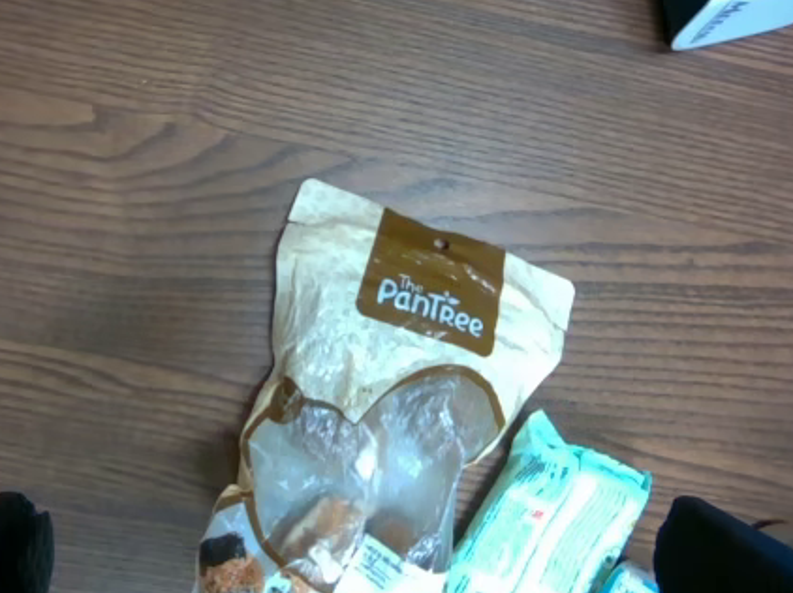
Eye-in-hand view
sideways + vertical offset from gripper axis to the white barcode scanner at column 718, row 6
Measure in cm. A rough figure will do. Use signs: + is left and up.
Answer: [-18, 8]
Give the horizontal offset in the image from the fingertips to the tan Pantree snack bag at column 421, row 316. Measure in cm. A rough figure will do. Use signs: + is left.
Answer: -4
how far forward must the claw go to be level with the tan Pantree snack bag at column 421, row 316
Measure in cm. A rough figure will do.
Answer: 19
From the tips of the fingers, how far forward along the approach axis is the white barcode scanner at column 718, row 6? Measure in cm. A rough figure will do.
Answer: 25
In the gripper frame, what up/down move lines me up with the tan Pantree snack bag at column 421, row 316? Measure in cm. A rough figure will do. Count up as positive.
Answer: -5
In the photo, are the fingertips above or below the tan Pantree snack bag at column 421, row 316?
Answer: below
